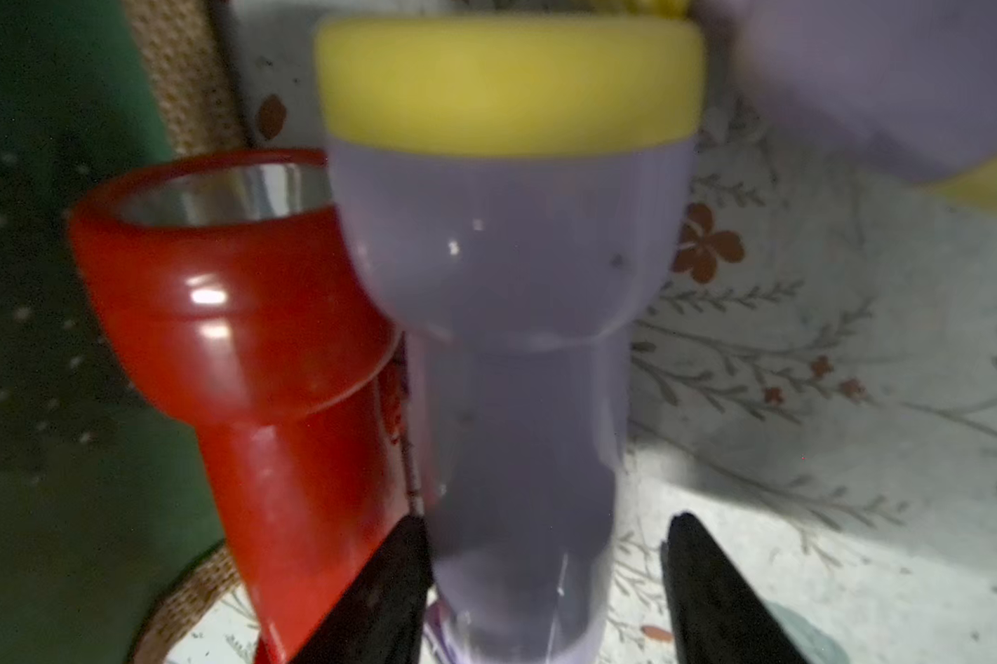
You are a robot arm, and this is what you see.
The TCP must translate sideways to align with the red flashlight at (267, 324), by 0.040 m left.
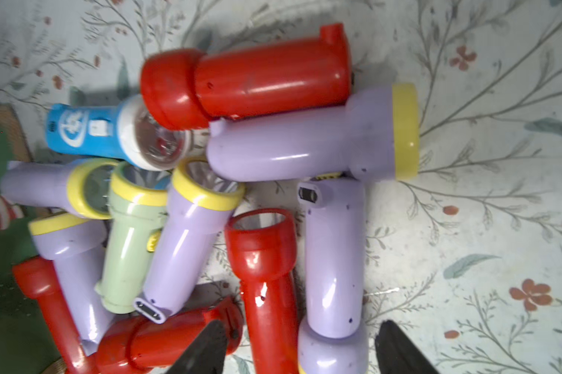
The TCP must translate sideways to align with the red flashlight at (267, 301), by 0.024 m left.
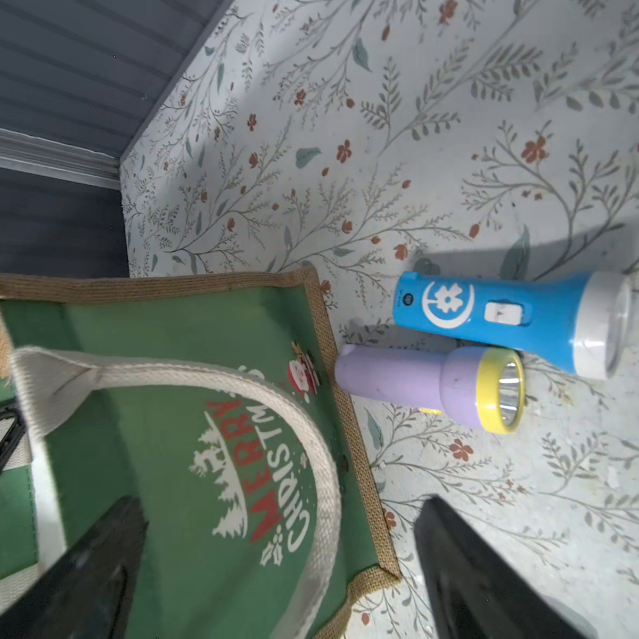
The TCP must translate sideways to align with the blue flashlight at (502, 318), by 0.114 m right.
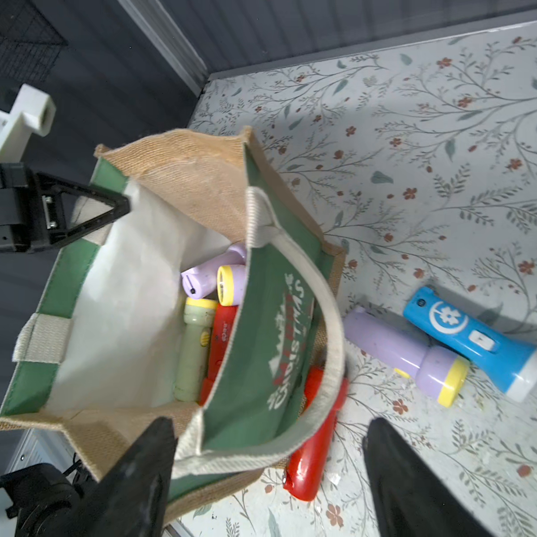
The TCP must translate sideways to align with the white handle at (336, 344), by 0.051 m right.
